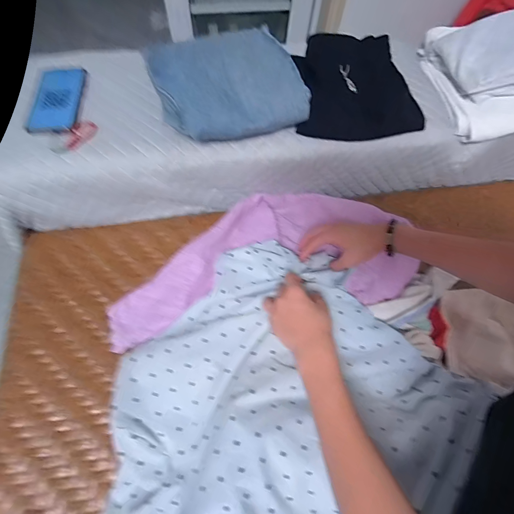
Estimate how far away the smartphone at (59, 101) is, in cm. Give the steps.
Edges: (64, 68), (48, 133)
Actual size across the view ≈ 11.7 cm
Size in pixels = sqrt((64 - 48)^2 + (133 - 68)^2) = 67 px
Focal length ≈ 290 px
Distance from the camera = focal length * actual size / size in pixels = 290 * 11.7 / 67 = 50.6 cm
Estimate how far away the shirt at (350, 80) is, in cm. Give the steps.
Edges: (296, 125), (425, 125)
Actual size across the view ≈ 24.0 cm
Size in pixels = 425 - 296 = 129 px
Distance from the camera = focal length * actual size / size in pixels = 290 * 24.0 / 129 = 54.0 cm
